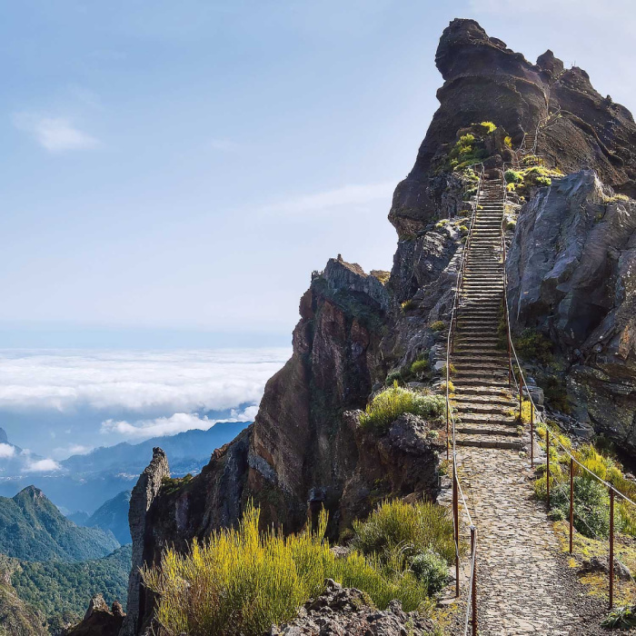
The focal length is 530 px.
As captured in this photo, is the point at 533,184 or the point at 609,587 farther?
the point at 533,184

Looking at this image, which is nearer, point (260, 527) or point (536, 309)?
point (536, 309)

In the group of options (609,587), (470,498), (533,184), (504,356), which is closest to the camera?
(609,587)

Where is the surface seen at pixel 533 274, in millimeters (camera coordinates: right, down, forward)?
(7515, -1503, 18328)

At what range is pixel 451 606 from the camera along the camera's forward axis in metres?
6.52

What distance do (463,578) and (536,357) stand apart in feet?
37.2

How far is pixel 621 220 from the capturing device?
1678cm

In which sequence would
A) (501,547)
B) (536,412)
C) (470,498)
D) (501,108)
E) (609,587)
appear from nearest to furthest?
1. (609,587)
2. (501,547)
3. (470,498)
4. (536,412)
5. (501,108)

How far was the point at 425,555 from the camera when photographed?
723 cm

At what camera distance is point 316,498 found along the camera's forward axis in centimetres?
2209

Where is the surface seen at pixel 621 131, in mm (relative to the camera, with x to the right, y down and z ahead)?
(32087, -19713, 55562)

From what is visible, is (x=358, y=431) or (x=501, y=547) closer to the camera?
(x=501, y=547)

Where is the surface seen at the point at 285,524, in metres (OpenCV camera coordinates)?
(-2.37, 15.18, 38.66)

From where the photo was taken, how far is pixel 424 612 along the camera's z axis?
6.07 meters

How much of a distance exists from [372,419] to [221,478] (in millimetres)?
44084

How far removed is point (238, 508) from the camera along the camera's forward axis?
162 feet

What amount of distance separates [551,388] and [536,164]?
2748 cm

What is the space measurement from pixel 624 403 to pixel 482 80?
46.0 meters

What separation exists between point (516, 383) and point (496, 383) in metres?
0.65

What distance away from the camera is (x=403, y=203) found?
140ft

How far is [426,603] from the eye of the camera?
20.2 ft

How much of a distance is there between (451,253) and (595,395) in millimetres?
13171

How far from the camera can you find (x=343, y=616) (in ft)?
16.3
